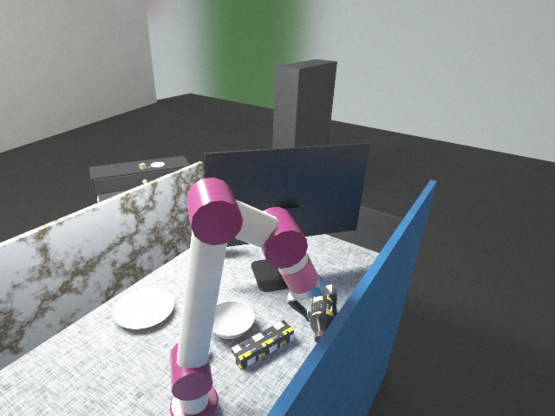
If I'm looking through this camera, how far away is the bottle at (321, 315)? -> About 798 mm
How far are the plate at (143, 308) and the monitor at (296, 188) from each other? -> About 600 mm
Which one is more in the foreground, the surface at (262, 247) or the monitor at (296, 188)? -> The surface at (262, 247)
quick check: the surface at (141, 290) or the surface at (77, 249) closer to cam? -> The surface at (141, 290)
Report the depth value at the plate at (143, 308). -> About 1133 mm
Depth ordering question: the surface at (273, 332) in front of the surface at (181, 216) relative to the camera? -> Yes
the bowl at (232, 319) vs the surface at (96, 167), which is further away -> The surface at (96, 167)
